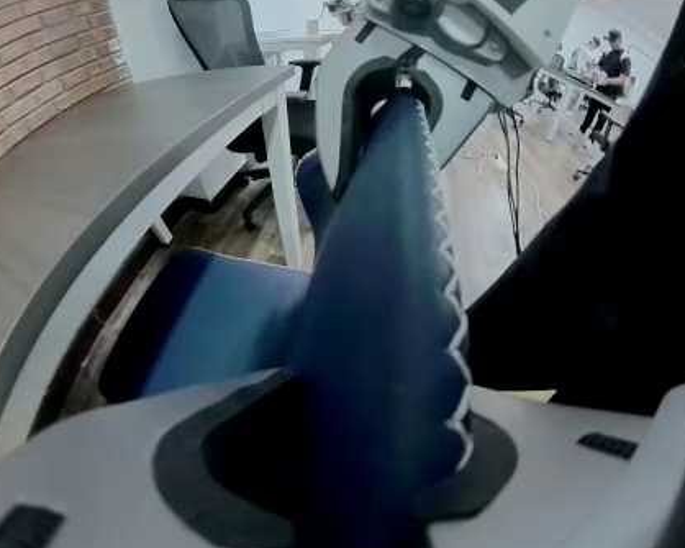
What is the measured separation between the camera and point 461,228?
46.96 inches

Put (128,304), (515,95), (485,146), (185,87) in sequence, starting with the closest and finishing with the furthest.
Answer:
(515,95), (185,87), (128,304), (485,146)

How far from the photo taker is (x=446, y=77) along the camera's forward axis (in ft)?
0.346

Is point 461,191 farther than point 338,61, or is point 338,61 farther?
point 461,191

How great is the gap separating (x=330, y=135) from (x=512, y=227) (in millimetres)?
1465

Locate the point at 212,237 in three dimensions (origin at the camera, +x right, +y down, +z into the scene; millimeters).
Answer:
(-636, -173, 1101)

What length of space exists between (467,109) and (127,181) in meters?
0.279

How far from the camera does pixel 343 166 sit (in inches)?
5.53

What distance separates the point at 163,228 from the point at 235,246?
1.241 feet

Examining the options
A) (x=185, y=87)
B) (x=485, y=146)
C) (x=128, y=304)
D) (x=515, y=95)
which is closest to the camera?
(x=515, y=95)

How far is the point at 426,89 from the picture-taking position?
0.111 meters

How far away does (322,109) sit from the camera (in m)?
0.127

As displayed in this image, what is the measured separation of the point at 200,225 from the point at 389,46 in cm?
128.7

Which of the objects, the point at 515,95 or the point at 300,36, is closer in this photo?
the point at 515,95

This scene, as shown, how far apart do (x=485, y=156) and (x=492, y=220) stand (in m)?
0.792

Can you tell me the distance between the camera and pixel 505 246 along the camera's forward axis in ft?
3.759

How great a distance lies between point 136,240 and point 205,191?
3.411 feet

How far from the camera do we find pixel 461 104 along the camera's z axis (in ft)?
0.361

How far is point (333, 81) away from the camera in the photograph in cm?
11.7

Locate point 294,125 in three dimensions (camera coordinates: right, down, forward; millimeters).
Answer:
(-192, -599, 876)

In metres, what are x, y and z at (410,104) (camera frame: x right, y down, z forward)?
(0.040, -0.095, 0.118)

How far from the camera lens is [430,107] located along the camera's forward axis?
0.381ft

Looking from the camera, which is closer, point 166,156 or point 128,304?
point 166,156
